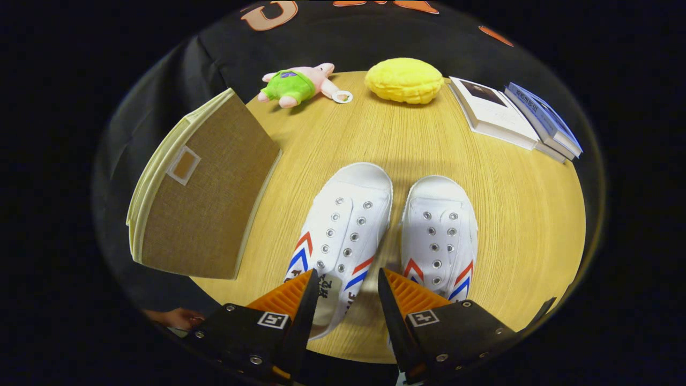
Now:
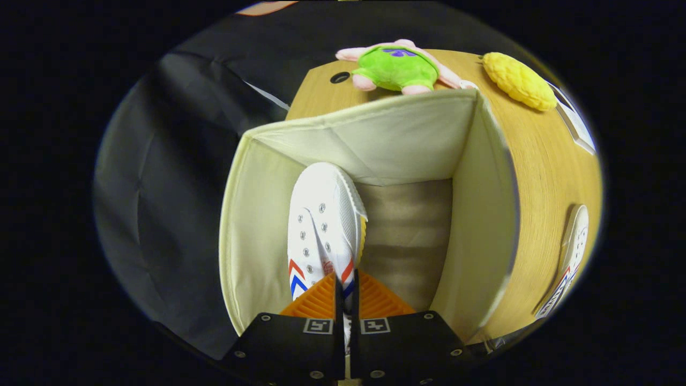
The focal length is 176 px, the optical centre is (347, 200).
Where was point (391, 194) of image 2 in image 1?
hidden
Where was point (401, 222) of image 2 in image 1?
hidden
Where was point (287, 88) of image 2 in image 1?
hidden
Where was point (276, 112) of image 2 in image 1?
hidden
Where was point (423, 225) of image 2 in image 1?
hidden
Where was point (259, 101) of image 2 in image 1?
hidden
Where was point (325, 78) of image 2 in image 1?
hidden
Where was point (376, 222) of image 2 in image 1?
hidden
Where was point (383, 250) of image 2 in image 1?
hidden
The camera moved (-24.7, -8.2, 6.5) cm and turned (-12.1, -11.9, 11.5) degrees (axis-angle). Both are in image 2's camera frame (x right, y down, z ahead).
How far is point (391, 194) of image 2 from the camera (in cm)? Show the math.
Same point in image 1: hidden, so can't triangulate
Depth ≈ 27.1 cm
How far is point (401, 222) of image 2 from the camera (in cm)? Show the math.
Same point in image 1: hidden, so can't triangulate
Depth ≈ 26.2 cm
